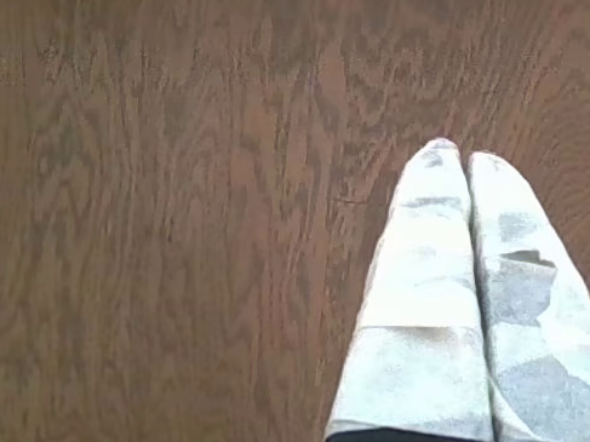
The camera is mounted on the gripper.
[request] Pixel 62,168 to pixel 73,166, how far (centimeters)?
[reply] I get 0.9 centimeters.
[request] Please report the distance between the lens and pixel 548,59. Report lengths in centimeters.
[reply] About 64.6 centimeters from the camera.
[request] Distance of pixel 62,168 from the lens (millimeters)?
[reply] Somewhere near 673 millimeters.
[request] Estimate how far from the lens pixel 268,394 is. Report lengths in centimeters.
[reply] That's 62.5 centimeters.
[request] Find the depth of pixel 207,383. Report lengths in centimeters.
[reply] The camera is 63.0 centimeters from pixel 207,383.
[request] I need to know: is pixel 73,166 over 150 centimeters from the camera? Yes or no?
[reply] no
